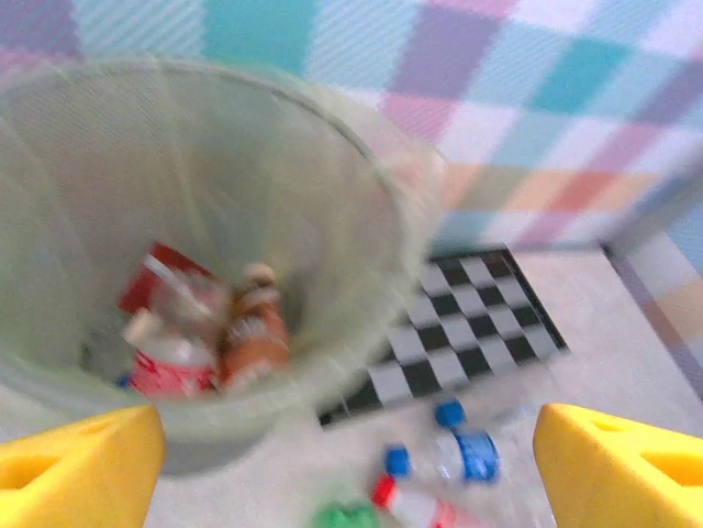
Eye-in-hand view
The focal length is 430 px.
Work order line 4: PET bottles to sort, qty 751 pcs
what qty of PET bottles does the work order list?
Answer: The work order lists 751 pcs of PET bottles.
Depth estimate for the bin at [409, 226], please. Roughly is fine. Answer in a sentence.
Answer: As far as I can tell, the bin at [409, 226] is 0.28 m from the camera.
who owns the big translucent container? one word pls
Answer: Unknown
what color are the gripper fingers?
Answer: Yellow
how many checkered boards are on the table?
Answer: Just one
